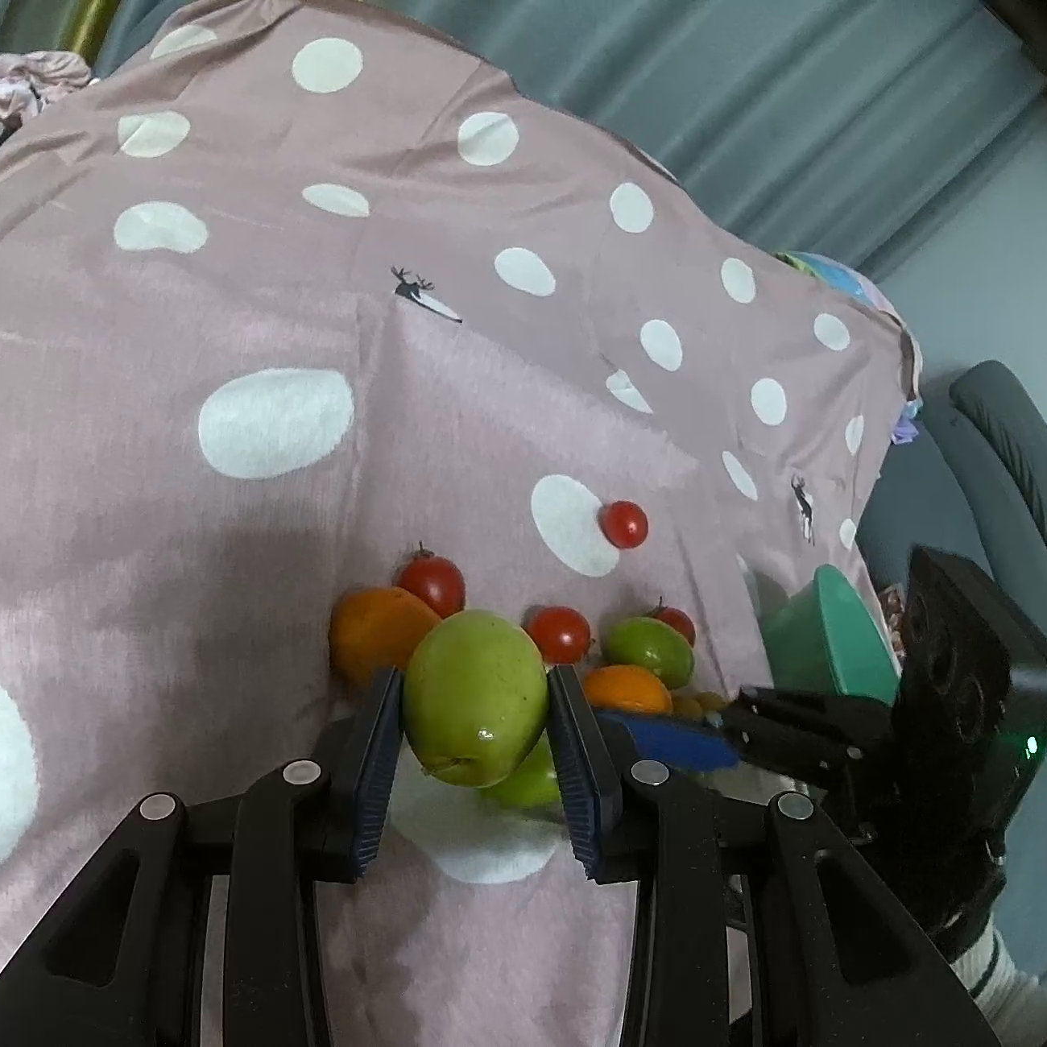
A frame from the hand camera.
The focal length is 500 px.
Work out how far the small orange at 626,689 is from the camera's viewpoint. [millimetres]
About 192 millimetres.
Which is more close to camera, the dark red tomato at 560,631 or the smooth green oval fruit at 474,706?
The smooth green oval fruit sits closer.
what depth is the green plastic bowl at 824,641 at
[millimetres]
Looks like 245 millimetres.
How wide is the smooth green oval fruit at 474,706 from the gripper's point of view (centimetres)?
I'd say 3.2 centimetres.
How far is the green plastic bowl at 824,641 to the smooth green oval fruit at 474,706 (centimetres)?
I get 26.0 centimetres.
